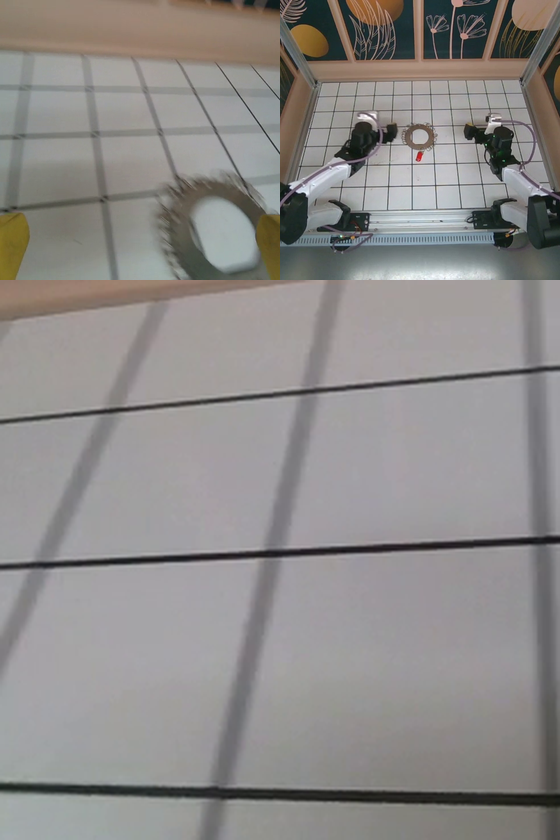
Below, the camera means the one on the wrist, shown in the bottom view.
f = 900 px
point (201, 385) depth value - 434 millimetres
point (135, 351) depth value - 471 millimetres
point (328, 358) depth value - 424 millimetres
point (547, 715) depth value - 268 millimetres
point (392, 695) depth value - 287 millimetres
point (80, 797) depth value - 291 millimetres
